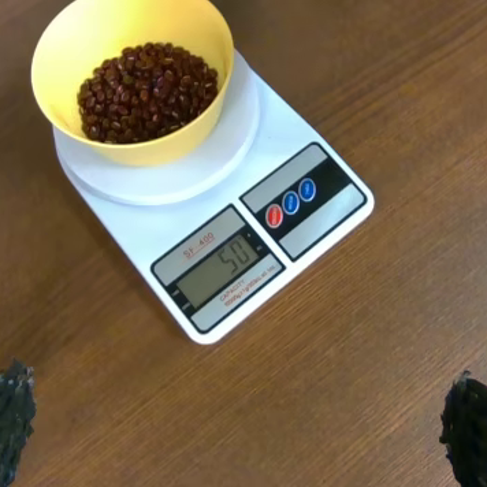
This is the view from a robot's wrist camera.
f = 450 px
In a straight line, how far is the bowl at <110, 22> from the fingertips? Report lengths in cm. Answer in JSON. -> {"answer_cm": 27.8}
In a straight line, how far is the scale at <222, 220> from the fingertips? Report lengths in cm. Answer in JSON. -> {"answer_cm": 20.2}
